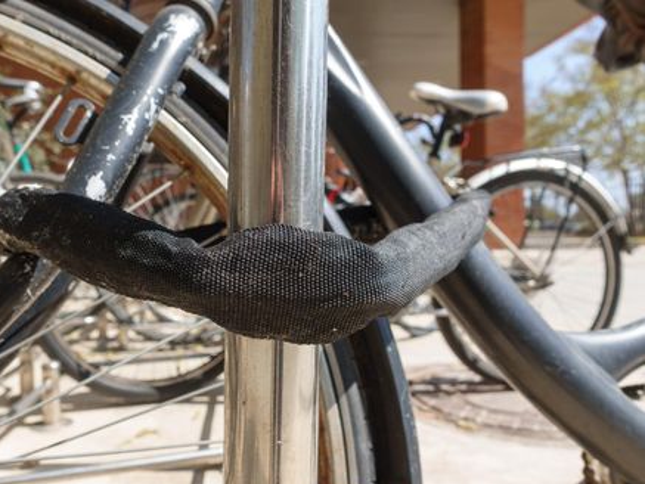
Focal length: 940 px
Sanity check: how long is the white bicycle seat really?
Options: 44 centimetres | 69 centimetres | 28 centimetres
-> 28 centimetres
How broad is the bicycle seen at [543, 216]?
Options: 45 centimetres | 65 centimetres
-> 65 centimetres
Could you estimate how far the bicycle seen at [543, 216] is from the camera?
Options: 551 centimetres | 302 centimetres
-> 302 centimetres
